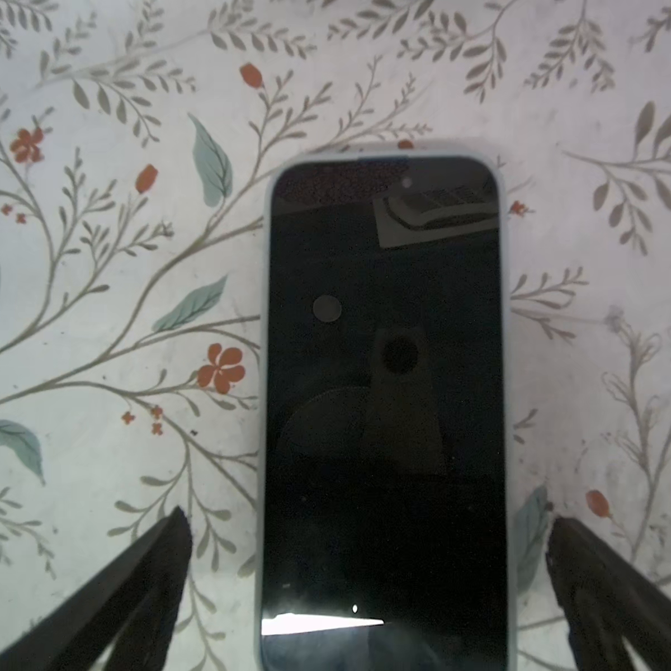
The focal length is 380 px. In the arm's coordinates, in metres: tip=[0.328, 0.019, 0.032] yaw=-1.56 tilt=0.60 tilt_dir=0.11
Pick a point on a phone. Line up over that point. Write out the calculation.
Phone: pixel (384, 576)
Where the gripper would land: (377, 514)
Error right in the picture ≈ 0.003 m
Error up in the picture ≈ -0.017 m
Picture right, in the arm's axes = (cos(yaw), sin(yaw)) = (cos(-1.56), sin(-1.56)) = (0.011, -1.000)
Picture up, in the arm's axes = (-sin(yaw), cos(yaw)) = (1.000, 0.011)
Move = error right * picture right + error up * picture up = 0.003 * (0.011, -1.000) + (-0.017) * (1.000, 0.011) = (-0.017, -0.003) m
New position = tip + move = (0.328, 0.019) + (-0.017, -0.003) = (0.311, 0.016) m
Distance to move = sqrt((-0.017)^2 + (-0.003)^2) = 0.017 m
Lined up before the move (within 0.02 m)? 0.017 < 0.02, so yes
